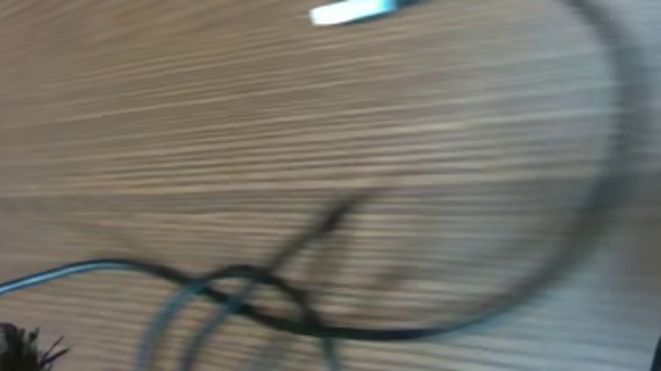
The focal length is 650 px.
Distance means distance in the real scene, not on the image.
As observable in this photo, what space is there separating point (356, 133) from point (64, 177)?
0.190 m

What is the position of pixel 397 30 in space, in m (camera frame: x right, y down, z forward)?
(0.029, -0.066, 0.269)

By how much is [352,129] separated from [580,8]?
0.105 metres

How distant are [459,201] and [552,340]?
0.062 m

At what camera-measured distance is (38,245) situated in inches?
15.17

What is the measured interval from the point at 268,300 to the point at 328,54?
116 millimetres

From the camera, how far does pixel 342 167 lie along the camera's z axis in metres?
0.284

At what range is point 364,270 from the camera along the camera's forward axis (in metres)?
0.280

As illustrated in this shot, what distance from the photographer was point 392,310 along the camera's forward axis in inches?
10.80

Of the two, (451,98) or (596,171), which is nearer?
(596,171)

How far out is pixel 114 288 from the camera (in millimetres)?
355

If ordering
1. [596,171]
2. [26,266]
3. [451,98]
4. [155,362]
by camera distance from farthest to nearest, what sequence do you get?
[26,266] > [155,362] > [451,98] > [596,171]

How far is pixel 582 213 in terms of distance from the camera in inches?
9.25

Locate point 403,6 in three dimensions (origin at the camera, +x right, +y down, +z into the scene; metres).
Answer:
(0.031, -0.076, 0.267)

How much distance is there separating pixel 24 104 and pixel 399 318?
0.872 ft

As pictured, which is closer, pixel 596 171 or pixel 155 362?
pixel 596 171

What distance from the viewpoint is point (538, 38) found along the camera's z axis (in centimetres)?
24.0

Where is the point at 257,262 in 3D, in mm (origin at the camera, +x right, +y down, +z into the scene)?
(-34, 36, 308)

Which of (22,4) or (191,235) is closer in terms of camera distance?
(191,235)

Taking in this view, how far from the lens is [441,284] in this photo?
10.34 inches

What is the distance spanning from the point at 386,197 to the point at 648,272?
104 millimetres

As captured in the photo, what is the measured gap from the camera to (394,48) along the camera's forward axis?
0.270 meters

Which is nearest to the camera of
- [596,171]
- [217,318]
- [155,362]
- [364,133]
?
[596,171]
